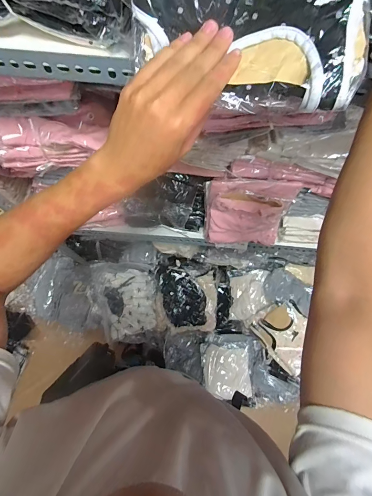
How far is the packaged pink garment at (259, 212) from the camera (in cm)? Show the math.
Edge pixels: (205, 188), (302, 188)
True span ~ 26.5 cm
Apparent span = 302 - 205 = 97 px
Focal length ~ 290 px
Distance from the camera = focal length * true span / apparent span = 290 * 26.5 / 97 = 79.2 cm
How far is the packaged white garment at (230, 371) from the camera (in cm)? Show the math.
Edge pixels: (226, 333), (226, 400)
True span ~ 29.4 cm
Apparent span = 400 - 333 = 67 px
Distance from the camera = focal length * true span / apparent span = 290 * 29.4 / 67 = 127.3 cm
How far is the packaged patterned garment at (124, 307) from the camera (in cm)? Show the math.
Edge pixels: (125, 264), (125, 342)
True span ~ 33.3 cm
Apparent span = 342 - 264 = 78 px
Distance from the camera = focal length * true span / apparent span = 290 * 33.3 / 78 = 123.8 cm
